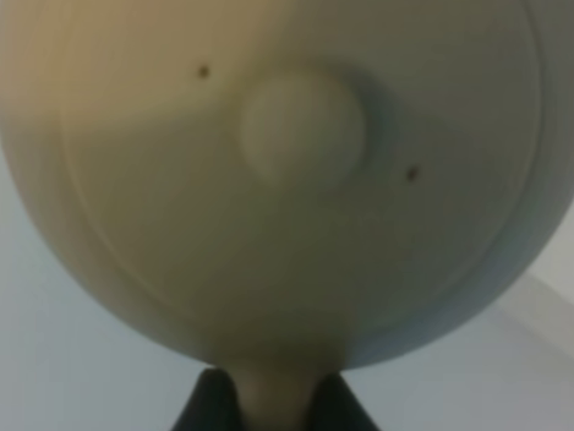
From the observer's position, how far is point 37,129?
0.098m

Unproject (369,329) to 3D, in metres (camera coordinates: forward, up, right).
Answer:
(0.108, -0.017, 0.012)

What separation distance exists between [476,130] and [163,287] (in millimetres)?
47

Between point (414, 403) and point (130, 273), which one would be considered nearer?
point (130, 273)

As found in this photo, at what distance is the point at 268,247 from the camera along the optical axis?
10.0 centimetres

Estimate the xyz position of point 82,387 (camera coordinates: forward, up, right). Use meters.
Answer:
(0.333, -0.077, -0.092)

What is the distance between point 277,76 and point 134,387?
269mm

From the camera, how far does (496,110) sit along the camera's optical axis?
0.099m

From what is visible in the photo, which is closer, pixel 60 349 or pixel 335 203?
pixel 335 203

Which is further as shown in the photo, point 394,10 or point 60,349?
point 60,349

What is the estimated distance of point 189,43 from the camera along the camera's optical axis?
3.62 inches

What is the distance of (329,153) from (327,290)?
2.1 centimetres

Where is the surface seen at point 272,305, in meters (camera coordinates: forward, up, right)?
(0.104, -0.013, -0.002)

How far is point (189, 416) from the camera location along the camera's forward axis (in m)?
0.103

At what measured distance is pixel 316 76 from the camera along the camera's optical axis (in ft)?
0.303

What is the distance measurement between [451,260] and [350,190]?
1.9 cm

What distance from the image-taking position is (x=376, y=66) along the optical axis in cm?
9.4

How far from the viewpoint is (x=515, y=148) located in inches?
4.02

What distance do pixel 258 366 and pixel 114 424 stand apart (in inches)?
9.90

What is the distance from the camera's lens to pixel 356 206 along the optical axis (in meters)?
0.100
